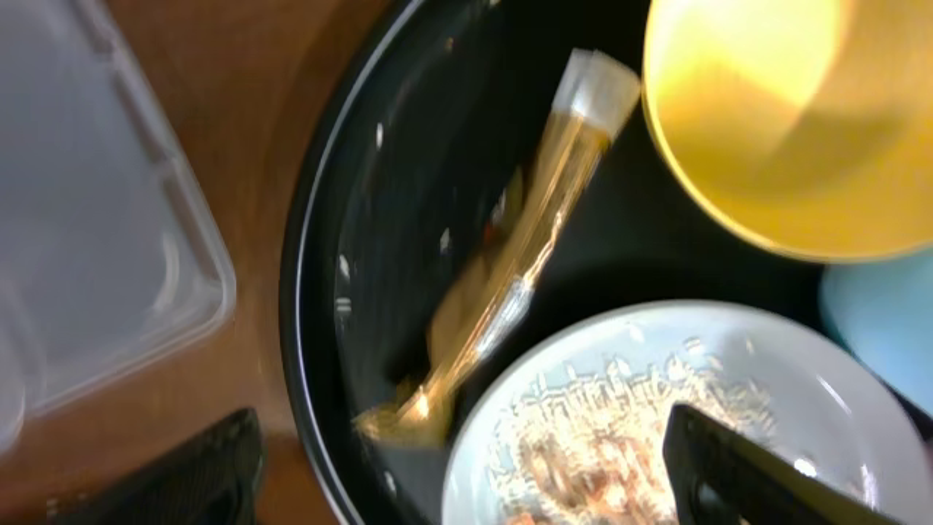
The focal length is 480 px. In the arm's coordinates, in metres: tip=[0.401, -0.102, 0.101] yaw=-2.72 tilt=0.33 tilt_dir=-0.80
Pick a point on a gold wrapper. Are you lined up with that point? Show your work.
Gold wrapper: pixel (509, 277)
Spot straight below the gripper: (490, 329)
Gap right in the image ≈ 0.006 m
Gap up in the image ≈ 0.019 m
Image right, in the arm's axes = (cos(yaw), sin(yaw)) = (cos(-2.72), sin(-2.72)) = (-0.912, -0.409)
Image up, in the arm's axes = (-sin(yaw), cos(yaw)) = (0.409, -0.912)
Move = gap right * image right + gap up * image up = 0.006 * (-0.912, -0.409) + 0.019 * (0.409, -0.912) = (0.002, -0.020) m
New position = tip + move = (0.401, -0.102) + (0.002, -0.020) = (0.403, -0.122) m
Distance to move = sqrt(0.002^2 + (-0.020)^2) = 0.02010 m
Lined up (within 0.02 m)? 0.02010 >= 0.02, so no
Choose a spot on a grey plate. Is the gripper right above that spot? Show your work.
Grey plate: pixel (640, 394)
Spot straight below the gripper: (490, 329)
Gap right in the image ≈ 0.061 m
Gap up in the image ≈ -0.034 m
Image right, in the arm's axes = (cos(yaw), sin(yaw)) = (cos(-2.72), sin(-2.72)) = (-0.912, -0.409)
Image up, in the arm's axes = (-sin(yaw), cos(yaw)) = (0.409, -0.912)
Move = gap right * image right + gap up * image up = 0.061 * (-0.912, -0.409) + (-0.034) * (0.409, -0.912) = (-0.070, 0.006) m
New position = tip + move = (0.401, -0.102) + (-0.070, 0.006) = (0.331, -0.096) m
Distance to move = sqrt((-0.070)^2 + 0.006^2) = 0.070 m
Lined up (within 0.02 m)? 0.070 >= 0.02, so no
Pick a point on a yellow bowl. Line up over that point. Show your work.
Yellow bowl: pixel (789, 118)
Spot straight below the gripper: (490, 329)
Gap right in the image ≈ 0.106 m
Gap up in the image ≈ 0.076 m
Image right, in the arm's axes = (cos(yaw), sin(yaw)) = (cos(-2.72), sin(-2.72)) = (-0.912, -0.409)
Image up, in the arm's axes = (-sin(yaw), cos(yaw)) = (0.409, -0.912)
Move = gap right * image right + gap up * image up = 0.106 * (-0.912, -0.409) + 0.076 * (0.409, -0.912) = (-0.066, -0.113) m
New position = tip + move = (0.401, -0.102) + (-0.066, -0.113) = (0.335, -0.215) m
Distance to move = sqrt((-0.066)^2 + (-0.113)^2) = 0.131 m
Lined up to begin with (within 0.02 m)? 0.131 >= 0.02, so no
